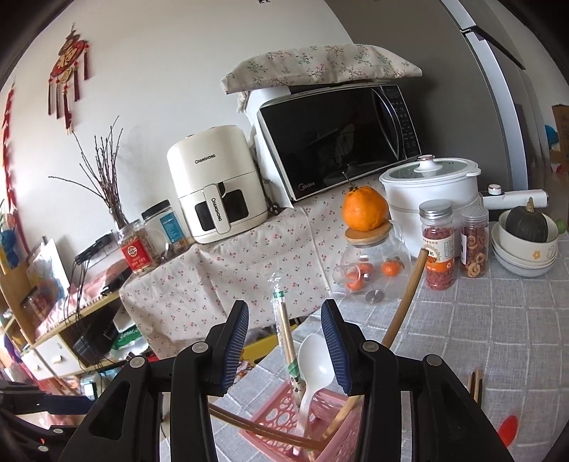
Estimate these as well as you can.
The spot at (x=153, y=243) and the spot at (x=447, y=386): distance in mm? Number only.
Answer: 653
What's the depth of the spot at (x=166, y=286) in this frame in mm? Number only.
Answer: 529
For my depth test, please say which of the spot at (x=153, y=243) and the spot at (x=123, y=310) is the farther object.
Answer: spot at (x=123, y=310)
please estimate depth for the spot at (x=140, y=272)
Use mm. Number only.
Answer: 524
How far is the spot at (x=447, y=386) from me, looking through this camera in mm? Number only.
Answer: 49
